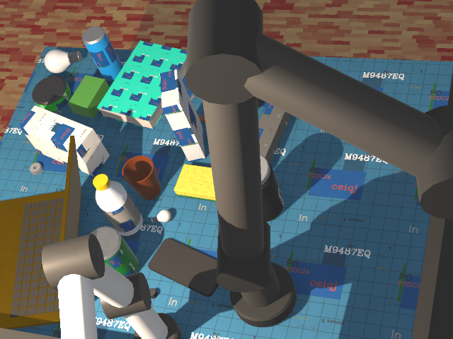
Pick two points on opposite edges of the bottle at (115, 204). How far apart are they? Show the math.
Real size ~ 5.8 cm
Edge pixels: (103, 212), (129, 195)
Apparent size = sqrt((129 - 103)**2 + (212 - 195)**2) = 31 px
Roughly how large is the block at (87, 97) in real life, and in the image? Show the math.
Real size ~ 9.3 cm
Edge pixels: (79, 114), (97, 77)
Apparent size = sqrt((97 - 79)**2 + (114 - 77)**2) = 41 px
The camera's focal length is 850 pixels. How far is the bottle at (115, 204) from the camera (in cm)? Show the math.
Distance from the camera = focal length * real size / apparent size = 850 * 5.8 / 31 = 159.0 cm
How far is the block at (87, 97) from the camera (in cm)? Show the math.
Distance from the camera = focal length * real size / apparent size = 850 * 9.3 / 41 = 192.8 cm
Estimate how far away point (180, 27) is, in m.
3.225
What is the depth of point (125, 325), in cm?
159.4
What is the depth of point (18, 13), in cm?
350.5
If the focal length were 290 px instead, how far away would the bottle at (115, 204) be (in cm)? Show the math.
Distance from the camera = focal length * real size / apparent size = 290 * 5.8 / 31 = 54.3 cm
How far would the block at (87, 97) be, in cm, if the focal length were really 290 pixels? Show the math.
Distance from the camera = focal length * real size / apparent size = 290 * 9.3 / 41 = 65.8 cm
